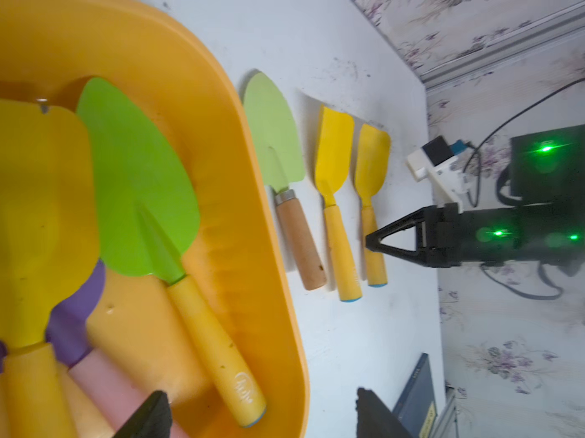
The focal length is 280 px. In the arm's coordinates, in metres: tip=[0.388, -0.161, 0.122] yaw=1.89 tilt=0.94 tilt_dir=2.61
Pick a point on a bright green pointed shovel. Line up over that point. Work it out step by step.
Bright green pointed shovel: at (147, 209)
Spot straight below the gripper: (140, 346)
Error right in the image ≈ -0.001 m
Error up in the image ≈ 0.079 m
Image right, in the arm's axes = (cos(yaw), sin(yaw)) = (cos(1.89), sin(1.89)) = (-0.314, 0.949)
Image up, in the arm's axes = (-sin(yaw), cos(yaw)) = (-0.949, -0.314)
Move = error right · image right + error up · image up = -0.001 · (-0.314, 0.949) + 0.079 · (-0.949, -0.314) = (-0.075, -0.026) m
New position = tip + move = (0.388, -0.161) + (-0.075, -0.026) = (0.313, -0.187) m
Length of the move = √((-0.075)² + (-0.026)²) = 0.079 m
Lined up to begin with (within 0.02 m)? 0.079 ≥ 0.02, so no
